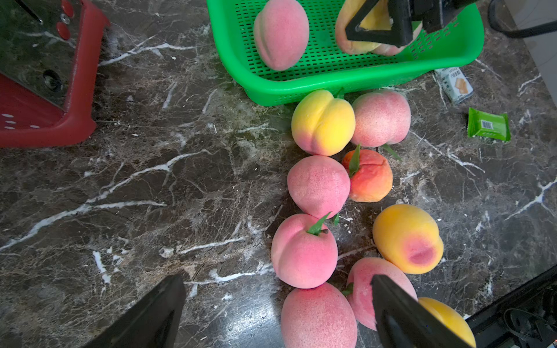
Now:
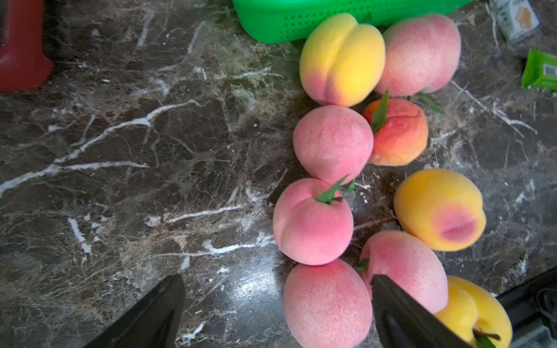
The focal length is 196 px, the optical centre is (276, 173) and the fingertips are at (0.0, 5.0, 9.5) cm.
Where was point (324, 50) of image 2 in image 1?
[309, 117]
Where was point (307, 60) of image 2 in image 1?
[297, 123]
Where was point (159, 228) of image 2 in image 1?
[172, 259]
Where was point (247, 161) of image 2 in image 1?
[249, 199]
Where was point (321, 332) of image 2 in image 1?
[314, 347]
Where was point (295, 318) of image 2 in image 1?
[291, 337]
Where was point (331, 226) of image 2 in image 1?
[319, 253]
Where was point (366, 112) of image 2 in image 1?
[345, 159]
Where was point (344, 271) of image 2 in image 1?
[332, 293]
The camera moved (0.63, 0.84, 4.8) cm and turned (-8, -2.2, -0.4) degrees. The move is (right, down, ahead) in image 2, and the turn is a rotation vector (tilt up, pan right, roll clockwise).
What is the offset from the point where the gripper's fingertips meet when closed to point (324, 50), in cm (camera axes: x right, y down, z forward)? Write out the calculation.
Match in image 1: (309, 117)
Lens distortion: small, but non-square pixels can throw off triangulation
Depth ≈ 17.8 cm
Right of the camera ≈ 4.4 cm
Down from the camera ≈ -10.5 cm
Offset = (right, down, depth) − fingertips = (4.4, -10.5, 17.8) − (0.0, 5.0, 9.5) = (4.4, -15.5, 8.3) cm
Between the fingers? no
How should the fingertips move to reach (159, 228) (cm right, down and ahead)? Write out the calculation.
Match in image 1: (172, 259)
Lens distortion: small
With the camera's turn undone = (172, 259) rotated by (8, 2.2, 0.4) degrees = (186, 226)
Parallax in x = 186 − 159 = 27 px
Pixels from centre = 186 − 276 = -90 px
Depth = (focal length × move right − pixels from centre × move ahead) ÷ parallax = (196 × 0.63 − (-90) × 4.8) ÷ 27 = (123.48 − (-432)) ÷ 27 = 555.48 ÷ 27 = 20.6 cm
Right of the camera ≈ -12.3 cm
Down from the camera ≈ 5.5 cm
Offset = (right, down, depth) − fingertips = (-12.3, 5.5, 20.6) − (0.0, 5.0, 9.5) = (-12.3, 0.5, 11.1) cm
Between the fingers? no
